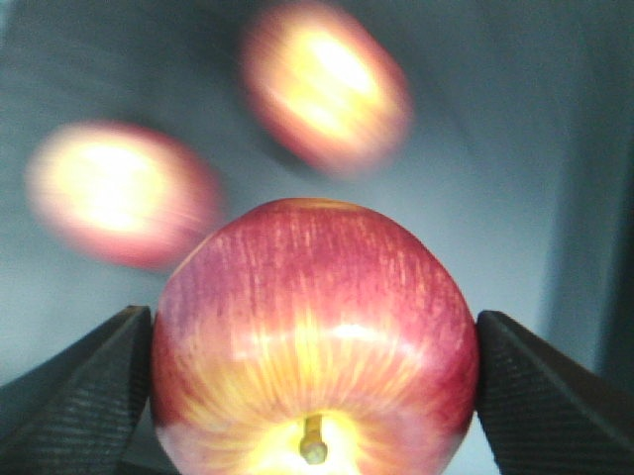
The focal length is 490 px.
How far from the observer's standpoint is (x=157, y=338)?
10.8cm

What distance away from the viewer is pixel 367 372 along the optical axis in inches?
3.95

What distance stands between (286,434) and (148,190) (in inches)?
7.49

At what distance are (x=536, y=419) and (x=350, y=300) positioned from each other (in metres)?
0.040

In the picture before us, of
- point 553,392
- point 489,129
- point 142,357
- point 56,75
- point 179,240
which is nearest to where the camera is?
point 553,392

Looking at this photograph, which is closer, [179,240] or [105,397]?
[105,397]

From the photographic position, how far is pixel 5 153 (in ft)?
1.046

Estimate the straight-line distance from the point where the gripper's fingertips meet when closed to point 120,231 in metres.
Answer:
0.178

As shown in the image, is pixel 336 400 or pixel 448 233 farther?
pixel 448 233

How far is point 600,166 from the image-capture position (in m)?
0.378

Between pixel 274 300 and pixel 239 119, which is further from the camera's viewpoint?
pixel 239 119

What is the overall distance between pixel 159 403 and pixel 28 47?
1.020 feet

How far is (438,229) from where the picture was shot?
0.354 meters

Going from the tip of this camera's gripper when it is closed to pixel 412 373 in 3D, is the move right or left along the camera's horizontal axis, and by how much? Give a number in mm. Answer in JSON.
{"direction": "right", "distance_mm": 19}

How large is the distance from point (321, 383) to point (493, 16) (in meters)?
0.360

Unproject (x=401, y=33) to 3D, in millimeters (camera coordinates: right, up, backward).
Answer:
(59, 140, -365)

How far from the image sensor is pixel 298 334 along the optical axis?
9.8cm

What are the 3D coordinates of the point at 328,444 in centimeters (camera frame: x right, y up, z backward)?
(0.1, -4.6, -10.3)

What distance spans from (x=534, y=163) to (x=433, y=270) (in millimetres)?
292

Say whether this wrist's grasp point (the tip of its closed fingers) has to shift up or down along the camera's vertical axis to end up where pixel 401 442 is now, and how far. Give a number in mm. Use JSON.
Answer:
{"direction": "down", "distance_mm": 18}

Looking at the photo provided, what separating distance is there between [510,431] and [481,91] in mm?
314

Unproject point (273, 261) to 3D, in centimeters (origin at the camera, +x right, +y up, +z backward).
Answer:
(-1.0, -0.8, -10.3)

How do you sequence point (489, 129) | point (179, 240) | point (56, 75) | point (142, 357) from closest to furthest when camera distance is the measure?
1. point (142, 357)
2. point (179, 240)
3. point (56, 75)
4. point (489, 129)

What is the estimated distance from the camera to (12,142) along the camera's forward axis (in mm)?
320

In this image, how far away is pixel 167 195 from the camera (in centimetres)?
26.3

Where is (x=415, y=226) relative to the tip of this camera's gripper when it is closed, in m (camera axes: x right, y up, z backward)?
(0.067, 0.027, -0.232)

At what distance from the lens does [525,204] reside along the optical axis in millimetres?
366
